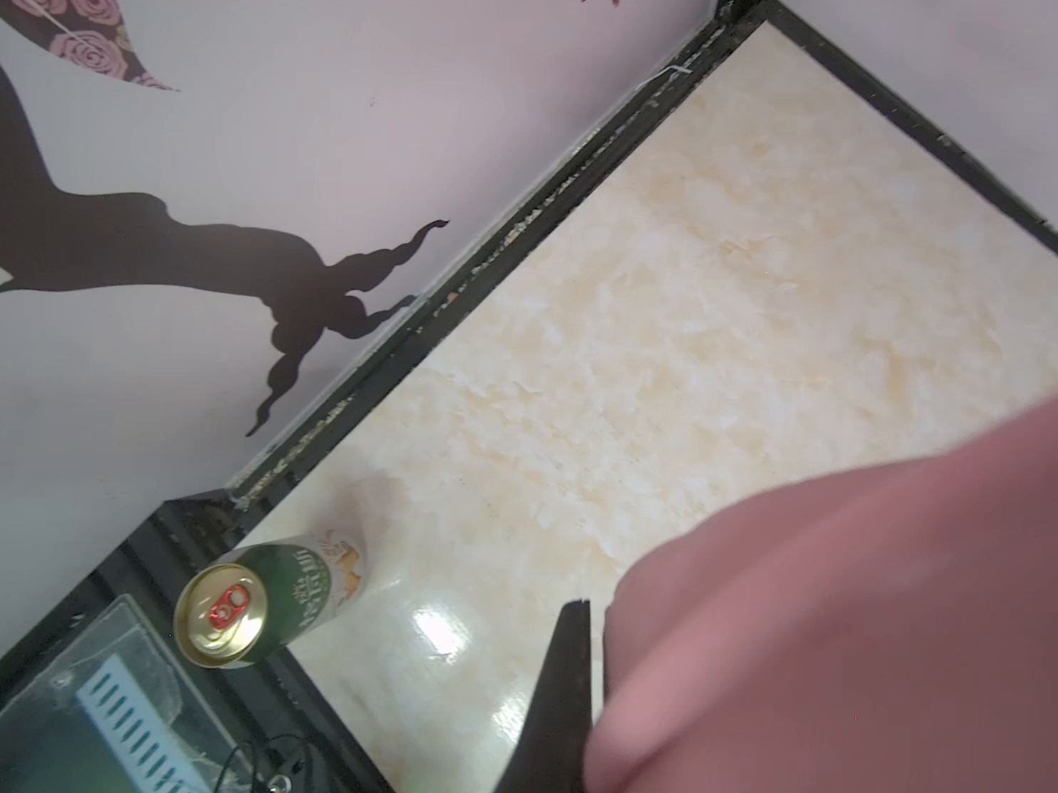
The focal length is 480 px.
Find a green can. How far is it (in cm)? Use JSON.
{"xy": [263, 607], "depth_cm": 28.4}
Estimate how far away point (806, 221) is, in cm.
45.4
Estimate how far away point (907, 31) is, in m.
0.45
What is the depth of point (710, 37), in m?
0.52
